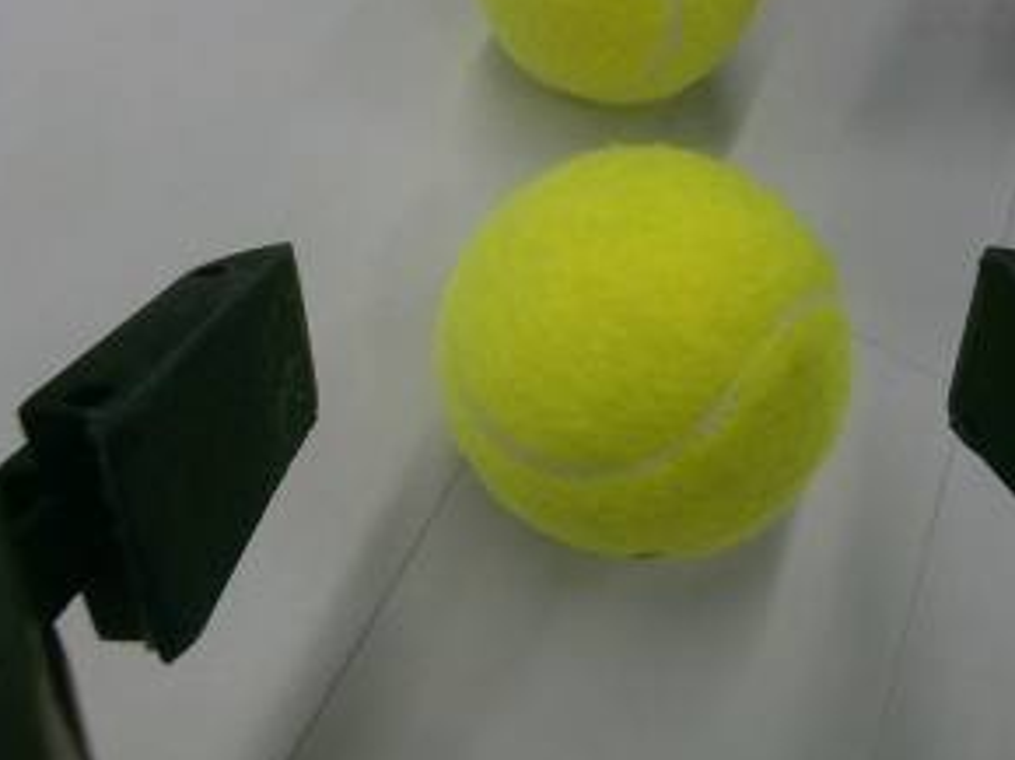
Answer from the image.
**Would the tennis ball at pixel (642, 355) make it through a 5 cm-wide passage? (yes/no)**
No.

